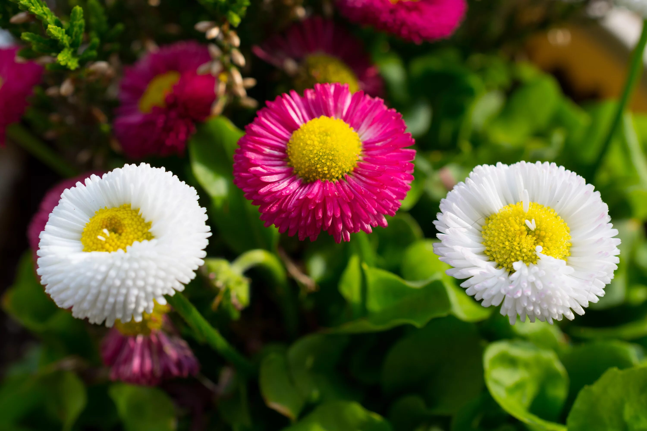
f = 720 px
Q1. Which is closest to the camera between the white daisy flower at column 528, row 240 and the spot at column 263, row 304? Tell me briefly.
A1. The white daisy flower at column 528, row 240 is nearer.

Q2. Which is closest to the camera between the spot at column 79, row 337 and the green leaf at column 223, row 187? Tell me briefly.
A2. The green leaf at column 223, row 187 is nearer.

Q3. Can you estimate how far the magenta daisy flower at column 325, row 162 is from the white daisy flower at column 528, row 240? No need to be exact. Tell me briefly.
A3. It comes to 4 cm.

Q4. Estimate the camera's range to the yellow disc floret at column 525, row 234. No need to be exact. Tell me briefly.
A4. I'd estimate 13 cm.

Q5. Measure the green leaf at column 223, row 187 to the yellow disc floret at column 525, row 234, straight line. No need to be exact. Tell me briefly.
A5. I'd say 8 cm.

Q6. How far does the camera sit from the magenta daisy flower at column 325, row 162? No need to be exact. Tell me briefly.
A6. It's 14 cm away.

